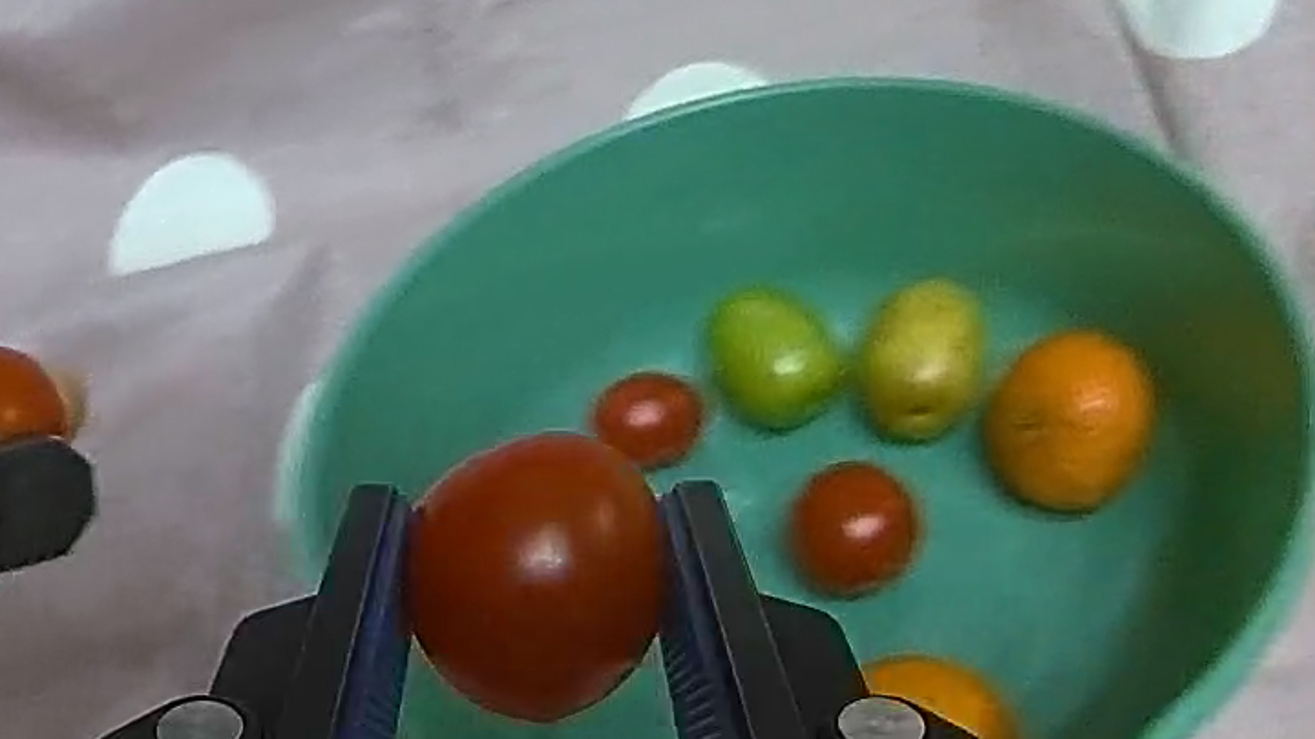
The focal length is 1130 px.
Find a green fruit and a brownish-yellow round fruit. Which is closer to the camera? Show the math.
Green fruit: at (777, 362), depth ≈ 28.5 cm
Brownish-yellow round fruit: at (1071, 420), depth ≈ 23.0 cm
Compare the depths: 23.0 < 28.5
Closer: brownish-yellow round fruit
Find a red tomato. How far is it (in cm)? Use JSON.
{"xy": [534, 568], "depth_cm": 10.7}
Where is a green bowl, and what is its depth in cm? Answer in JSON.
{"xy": [1111, 626], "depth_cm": 21.7}
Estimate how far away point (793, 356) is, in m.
0.284
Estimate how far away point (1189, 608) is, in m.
0.199
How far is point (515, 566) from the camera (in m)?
0.107
